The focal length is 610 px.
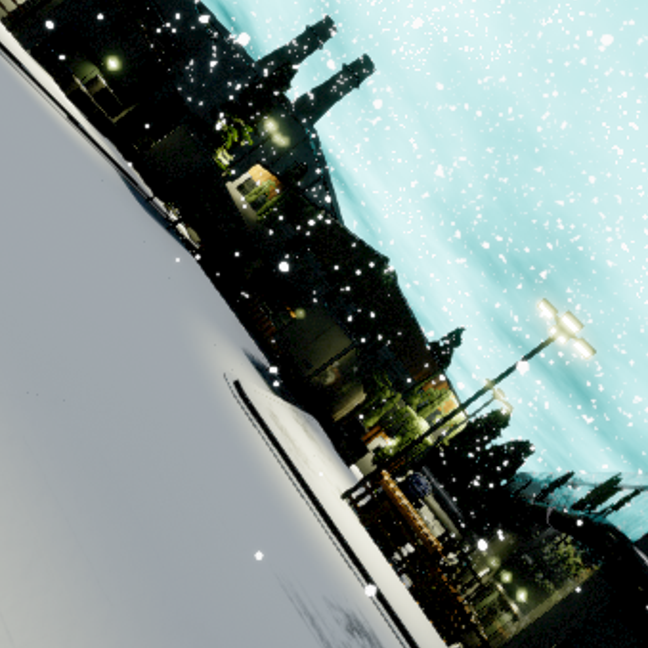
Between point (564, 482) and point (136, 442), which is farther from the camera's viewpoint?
point (564, 482)

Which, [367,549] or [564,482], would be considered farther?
[564,482]

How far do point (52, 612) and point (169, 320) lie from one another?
1238cm

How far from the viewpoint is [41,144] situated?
16.9 meters

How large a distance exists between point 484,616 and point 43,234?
24.4m

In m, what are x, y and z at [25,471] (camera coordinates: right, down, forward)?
(-2.79, 1.36, 5.57)

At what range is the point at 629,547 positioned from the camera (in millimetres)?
20740

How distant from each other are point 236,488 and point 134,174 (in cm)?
2801

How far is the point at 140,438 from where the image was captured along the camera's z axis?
8.78m

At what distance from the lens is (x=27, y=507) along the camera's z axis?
17.2 feet

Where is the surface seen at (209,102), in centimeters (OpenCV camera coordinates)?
(-1290, -2466, 6620)

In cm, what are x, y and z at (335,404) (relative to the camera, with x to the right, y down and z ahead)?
(52, 456, 3558)

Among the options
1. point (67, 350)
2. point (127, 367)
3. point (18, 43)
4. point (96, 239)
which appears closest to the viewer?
point (67, 350)

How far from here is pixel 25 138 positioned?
1554 cm

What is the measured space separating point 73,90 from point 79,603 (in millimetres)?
30051

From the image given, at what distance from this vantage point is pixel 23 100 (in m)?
19.3

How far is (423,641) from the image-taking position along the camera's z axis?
17139 mm

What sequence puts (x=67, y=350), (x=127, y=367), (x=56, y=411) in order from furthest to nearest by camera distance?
(x=127, y=367) > (x=67, y=350) > (x=56, y=411)

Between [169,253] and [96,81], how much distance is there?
11223 mm

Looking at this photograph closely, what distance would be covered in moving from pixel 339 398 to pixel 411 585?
13189 mm

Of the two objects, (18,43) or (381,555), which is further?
(18,43)

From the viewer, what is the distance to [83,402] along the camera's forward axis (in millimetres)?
7787

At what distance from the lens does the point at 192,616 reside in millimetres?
6688
